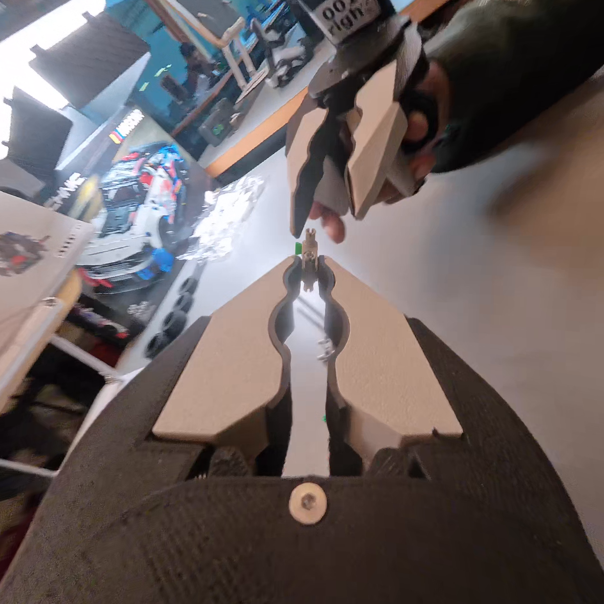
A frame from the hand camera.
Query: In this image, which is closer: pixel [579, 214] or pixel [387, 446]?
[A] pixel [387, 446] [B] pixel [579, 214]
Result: A
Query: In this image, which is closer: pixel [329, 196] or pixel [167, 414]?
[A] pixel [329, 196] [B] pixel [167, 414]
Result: B
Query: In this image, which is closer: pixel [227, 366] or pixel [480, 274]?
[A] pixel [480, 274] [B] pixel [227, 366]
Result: B
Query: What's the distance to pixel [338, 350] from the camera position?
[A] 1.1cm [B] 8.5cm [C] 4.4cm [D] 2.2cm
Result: B
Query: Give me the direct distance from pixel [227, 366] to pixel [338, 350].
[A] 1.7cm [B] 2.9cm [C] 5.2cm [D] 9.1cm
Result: B
